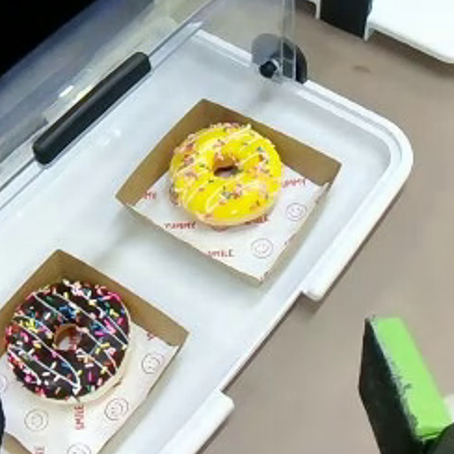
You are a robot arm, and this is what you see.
Edge to edge, the yellow donut at column 222, row 198 spans 9.1 cm.
The distance from the camera to the chocolate donut at column 69, row 328 is 46.7 cm.
